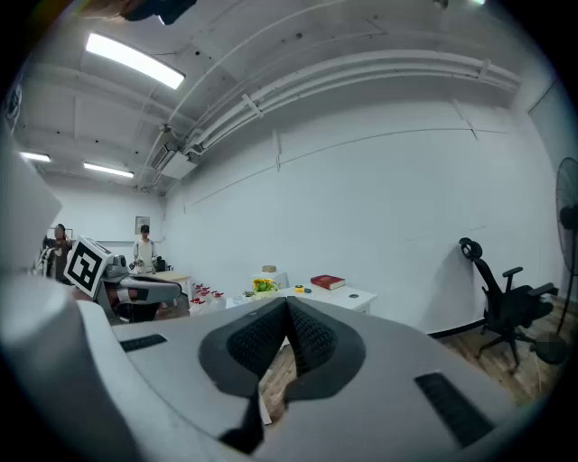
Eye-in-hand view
(1) Tell me: the surface at (412,261) or the surface at (248,145), which is nearer the camera?
Solution: surface at (412,261)
(2) Check whether the surface at (190,288) lies at a greater depth than the surface at (365,251). Yes or no?
Solution: yes
(3) At what distance from the camera does the surface at (197,271) appear (centimeters)?
Solution: 261.6
(4) How far from the camera would you say the surface at (389,263) is (centimeters)?
Solution: 105.5
(5) Calculate the distance from the surface at (389,263) to the surface at (190,288). Answer in centimeters.
Solution: 283.4
